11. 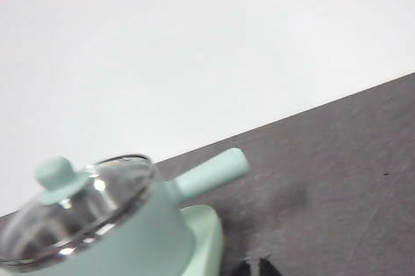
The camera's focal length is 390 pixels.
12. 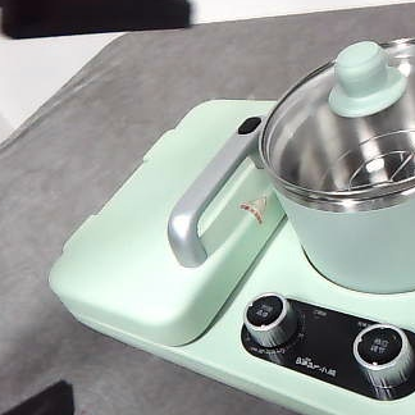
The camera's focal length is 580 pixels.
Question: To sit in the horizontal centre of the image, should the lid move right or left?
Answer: Left

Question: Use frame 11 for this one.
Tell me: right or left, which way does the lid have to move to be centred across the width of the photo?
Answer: Right

